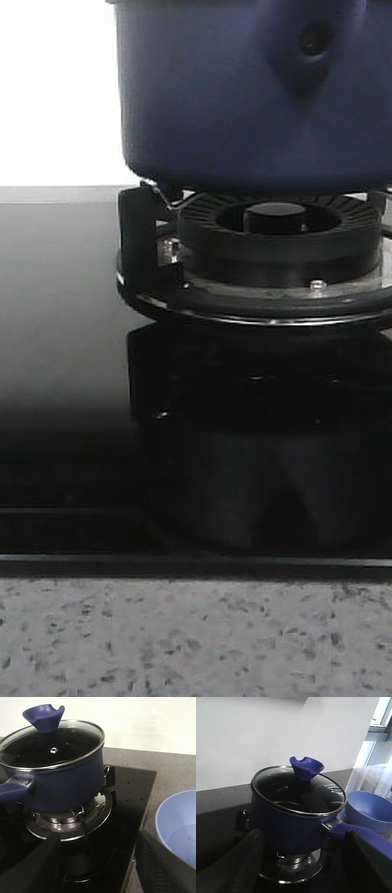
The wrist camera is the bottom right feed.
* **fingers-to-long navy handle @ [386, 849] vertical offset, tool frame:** 72 millimetres down.
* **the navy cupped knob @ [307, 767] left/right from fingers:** 8 millimetres right.
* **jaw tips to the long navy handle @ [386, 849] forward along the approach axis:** 87 millimetres.
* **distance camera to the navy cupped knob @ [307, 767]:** 346 millimetres.
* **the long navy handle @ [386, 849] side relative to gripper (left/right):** Right.
